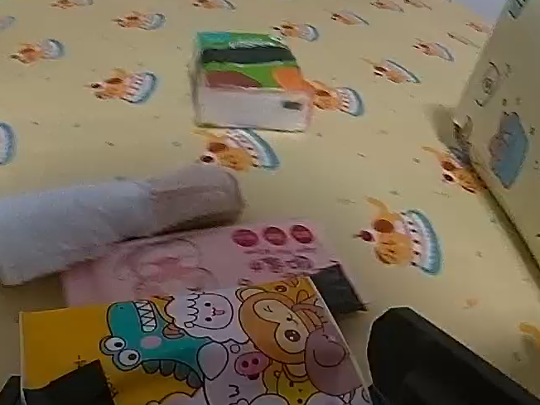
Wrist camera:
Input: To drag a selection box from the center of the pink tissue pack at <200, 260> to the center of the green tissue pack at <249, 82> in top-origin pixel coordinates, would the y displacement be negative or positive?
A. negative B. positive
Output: A
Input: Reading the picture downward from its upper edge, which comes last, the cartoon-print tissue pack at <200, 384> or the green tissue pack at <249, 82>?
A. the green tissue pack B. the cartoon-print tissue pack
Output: B
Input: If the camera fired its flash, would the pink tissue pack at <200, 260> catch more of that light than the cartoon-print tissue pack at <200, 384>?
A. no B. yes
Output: A
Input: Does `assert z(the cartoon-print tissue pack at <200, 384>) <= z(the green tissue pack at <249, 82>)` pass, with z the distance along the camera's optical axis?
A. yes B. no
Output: A
